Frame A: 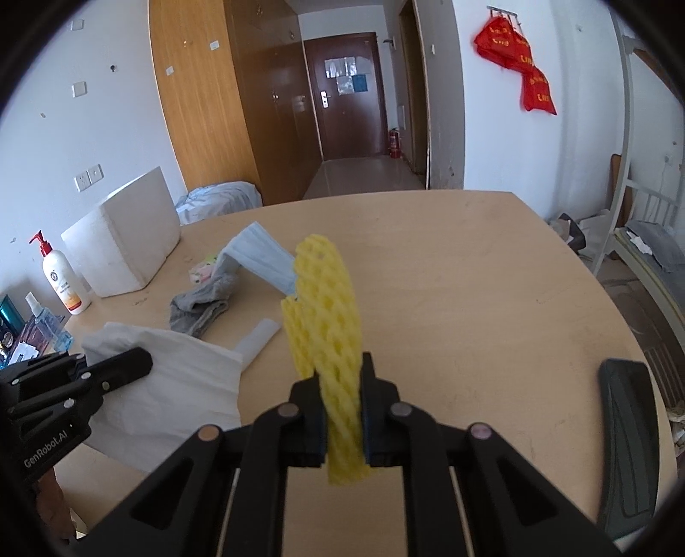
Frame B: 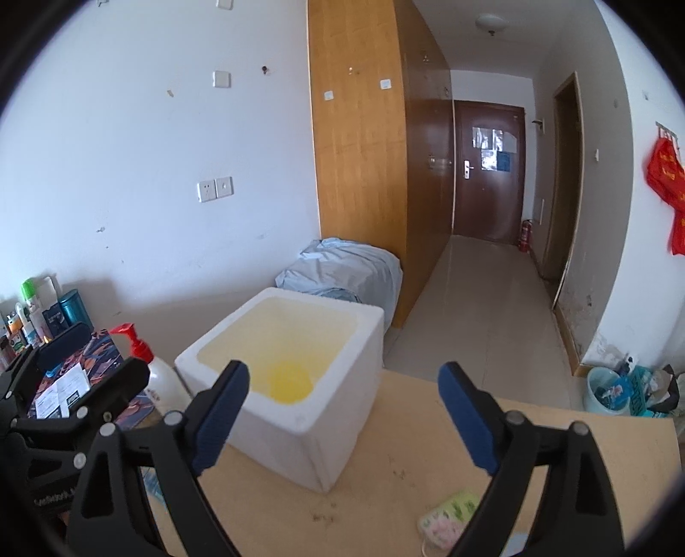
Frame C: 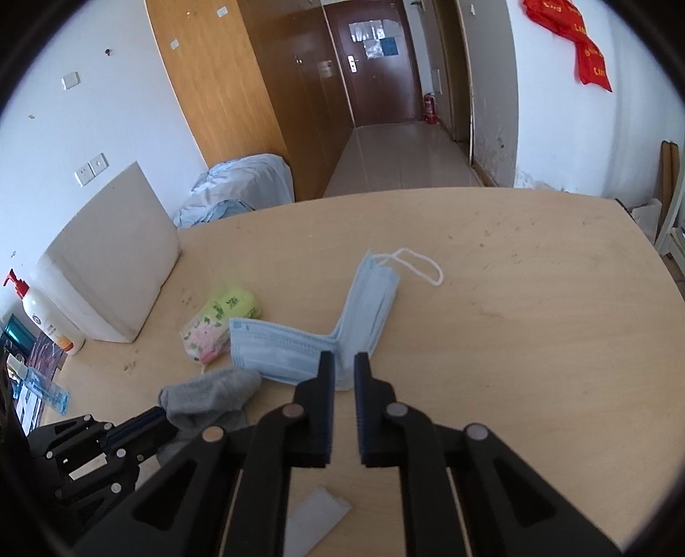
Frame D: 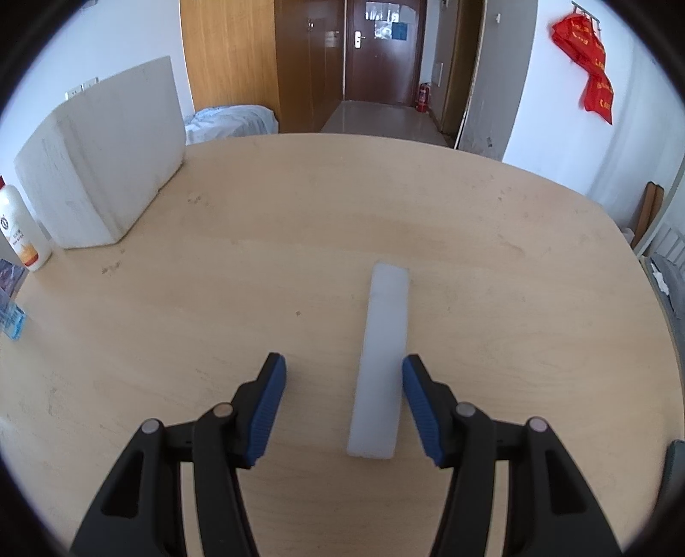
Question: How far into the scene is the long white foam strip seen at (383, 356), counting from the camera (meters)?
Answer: roughly 0.13 m

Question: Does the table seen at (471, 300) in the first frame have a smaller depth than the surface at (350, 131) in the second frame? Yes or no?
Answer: yes

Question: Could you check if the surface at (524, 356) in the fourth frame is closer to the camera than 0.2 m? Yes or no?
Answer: yes

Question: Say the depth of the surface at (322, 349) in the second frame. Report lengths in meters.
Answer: roughly 0.34 m

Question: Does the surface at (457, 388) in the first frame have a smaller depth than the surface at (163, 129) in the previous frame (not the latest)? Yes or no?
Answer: yes

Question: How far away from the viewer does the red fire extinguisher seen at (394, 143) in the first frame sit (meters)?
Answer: roughly 3.27 m

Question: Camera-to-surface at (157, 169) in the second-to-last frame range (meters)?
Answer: roughly 1.04 m

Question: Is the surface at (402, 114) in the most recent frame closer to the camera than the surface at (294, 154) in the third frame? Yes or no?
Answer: no

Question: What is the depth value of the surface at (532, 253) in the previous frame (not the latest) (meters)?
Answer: roughly 0.20 m

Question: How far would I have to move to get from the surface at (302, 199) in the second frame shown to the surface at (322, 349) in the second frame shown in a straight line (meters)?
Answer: roughly 1.32 m

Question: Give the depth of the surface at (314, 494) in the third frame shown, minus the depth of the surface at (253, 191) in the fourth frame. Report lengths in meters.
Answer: -0.11 m

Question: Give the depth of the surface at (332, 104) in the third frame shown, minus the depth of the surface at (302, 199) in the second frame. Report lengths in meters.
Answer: 0.71 m

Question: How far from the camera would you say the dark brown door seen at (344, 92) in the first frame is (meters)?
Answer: roughly 2.95 m

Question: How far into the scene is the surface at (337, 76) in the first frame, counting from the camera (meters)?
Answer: roughly 2.78 m

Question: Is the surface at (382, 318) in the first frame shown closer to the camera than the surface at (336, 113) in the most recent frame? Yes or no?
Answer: yes

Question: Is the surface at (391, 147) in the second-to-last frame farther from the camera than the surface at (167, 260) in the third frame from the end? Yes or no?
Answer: yes

